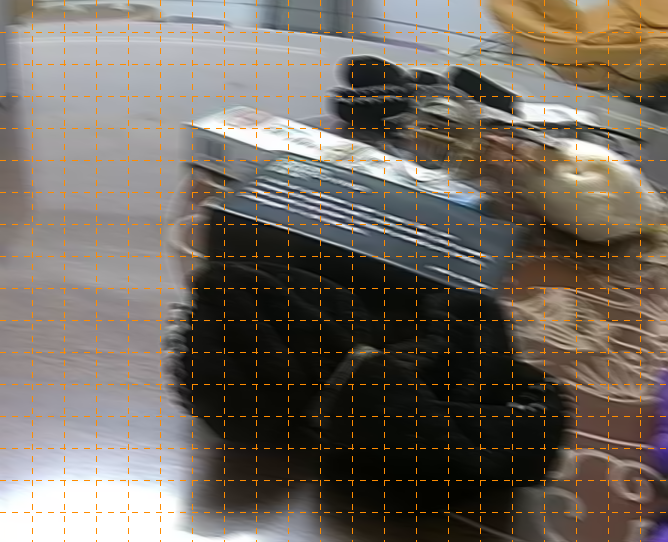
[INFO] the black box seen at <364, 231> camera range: 207 mm.
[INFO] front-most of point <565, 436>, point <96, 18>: Point <565, 436>.
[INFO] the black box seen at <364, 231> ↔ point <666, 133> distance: 464 mm.
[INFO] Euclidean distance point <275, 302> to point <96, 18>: 2677 mm.
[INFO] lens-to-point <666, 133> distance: 532 mm.
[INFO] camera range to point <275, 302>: 153 mm.
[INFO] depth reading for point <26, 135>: 324 mm.
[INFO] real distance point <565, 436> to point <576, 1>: 3119 mm.
